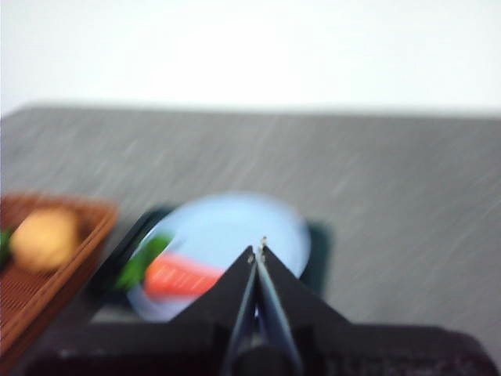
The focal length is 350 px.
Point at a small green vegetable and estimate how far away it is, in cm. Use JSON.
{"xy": [131, 274], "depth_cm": 37.2}
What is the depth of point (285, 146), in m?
0.649
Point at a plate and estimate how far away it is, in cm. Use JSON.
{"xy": [213, 229], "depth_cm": 46.4}
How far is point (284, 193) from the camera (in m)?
0.534
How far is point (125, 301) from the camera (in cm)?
38.8
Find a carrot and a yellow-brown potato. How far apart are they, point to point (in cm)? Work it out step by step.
Carrot: at (173, 274), depth: about 36.5 cm
Yellow-brown potato: at (45, 240), depth: about 38.9 cm
Gap across the image: about 14.8 cm
Depth gap = 38.9 - 36.5 = 2.4 cm
Total distance = sqrt(gap across the image^2 + depth gap^2) = sqrt(14.8^2 + 2.4^2) = 15.0 cm
